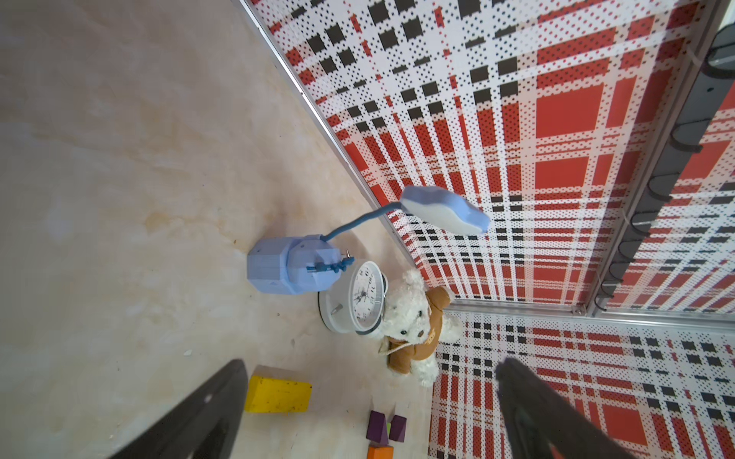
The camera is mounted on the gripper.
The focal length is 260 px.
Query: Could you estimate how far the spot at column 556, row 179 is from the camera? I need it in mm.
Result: 448 millimetres
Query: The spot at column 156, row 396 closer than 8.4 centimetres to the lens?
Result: no
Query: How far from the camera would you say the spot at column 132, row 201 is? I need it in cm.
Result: 19.8 centimetres
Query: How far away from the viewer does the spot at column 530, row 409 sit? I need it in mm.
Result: 76 millimetres
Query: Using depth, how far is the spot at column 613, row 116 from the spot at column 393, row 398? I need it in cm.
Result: 60.4 centimetres
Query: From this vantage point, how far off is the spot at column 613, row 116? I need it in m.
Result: 0.341 metres
